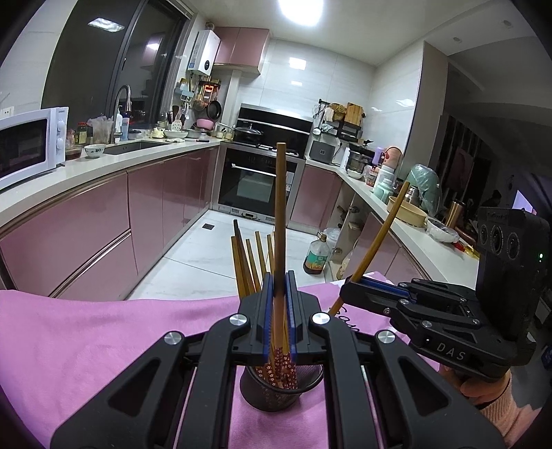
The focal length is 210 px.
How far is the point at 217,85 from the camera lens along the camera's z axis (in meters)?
2.145

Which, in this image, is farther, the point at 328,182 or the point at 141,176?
the point at 328,182

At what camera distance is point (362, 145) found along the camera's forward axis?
5.543ft

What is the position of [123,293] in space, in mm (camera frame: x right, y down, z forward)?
(-859, 383, 913)

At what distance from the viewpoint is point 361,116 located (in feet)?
7.119

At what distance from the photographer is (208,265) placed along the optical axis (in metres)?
1.507

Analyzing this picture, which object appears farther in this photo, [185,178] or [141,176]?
[185,178]

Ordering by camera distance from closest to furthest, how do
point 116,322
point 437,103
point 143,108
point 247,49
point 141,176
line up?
point 116,322
point 141,176
point 437,103
point 143,108
point 247,49

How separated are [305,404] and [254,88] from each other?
2.797m

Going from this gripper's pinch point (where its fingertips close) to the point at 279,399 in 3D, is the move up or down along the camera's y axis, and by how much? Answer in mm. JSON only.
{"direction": "down", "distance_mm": 152}

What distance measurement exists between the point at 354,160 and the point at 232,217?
141.6 centimetres

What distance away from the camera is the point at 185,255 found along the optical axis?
1537mm

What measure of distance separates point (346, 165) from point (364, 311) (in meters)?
1.688

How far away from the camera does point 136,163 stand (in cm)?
81.9

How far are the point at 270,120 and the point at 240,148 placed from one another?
573 mm

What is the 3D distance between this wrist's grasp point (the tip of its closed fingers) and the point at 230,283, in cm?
136.6

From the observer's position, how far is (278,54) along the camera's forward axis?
78.91 inches

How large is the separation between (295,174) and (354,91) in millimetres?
1371

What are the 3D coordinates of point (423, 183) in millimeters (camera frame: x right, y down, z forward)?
(967, -276, 1139)

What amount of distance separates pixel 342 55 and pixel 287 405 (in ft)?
9.942

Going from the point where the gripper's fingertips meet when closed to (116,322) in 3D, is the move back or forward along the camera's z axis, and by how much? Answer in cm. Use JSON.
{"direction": "forward", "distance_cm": 9.4}

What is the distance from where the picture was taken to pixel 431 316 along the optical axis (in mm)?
97

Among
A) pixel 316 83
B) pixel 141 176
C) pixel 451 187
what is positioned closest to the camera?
pixel 141 176

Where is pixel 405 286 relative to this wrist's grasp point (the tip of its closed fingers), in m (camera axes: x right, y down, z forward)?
(0.105, 0.015, 0.015)

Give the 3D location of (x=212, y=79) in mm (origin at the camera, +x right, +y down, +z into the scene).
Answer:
(-823, -1846, 2133)

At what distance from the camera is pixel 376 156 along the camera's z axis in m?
1.558

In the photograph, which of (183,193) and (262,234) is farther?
(262,234)
